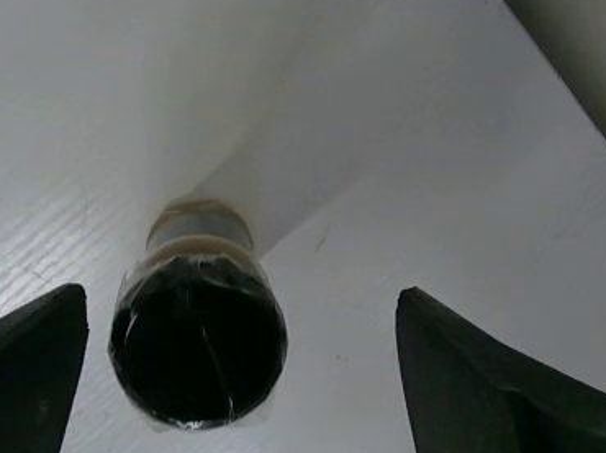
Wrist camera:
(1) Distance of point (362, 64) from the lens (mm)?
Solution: Around 240 mm.
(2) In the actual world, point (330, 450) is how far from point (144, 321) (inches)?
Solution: Looks like 6.0 in.
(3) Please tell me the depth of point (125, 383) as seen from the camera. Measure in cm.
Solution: Roughly 14.3 cm.
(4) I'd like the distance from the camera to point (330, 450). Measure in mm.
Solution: I'd say 269 mm.
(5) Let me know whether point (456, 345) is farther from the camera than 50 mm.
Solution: yes
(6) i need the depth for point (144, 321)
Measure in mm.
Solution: 142 mm or so.
